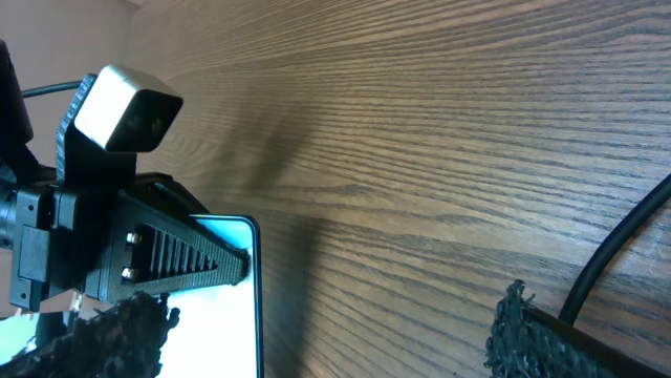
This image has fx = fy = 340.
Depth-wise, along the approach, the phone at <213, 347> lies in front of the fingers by 7.5 centimetres.
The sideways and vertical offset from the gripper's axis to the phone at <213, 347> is 7.3 centimetres to the left and 10.3 centimetres down.
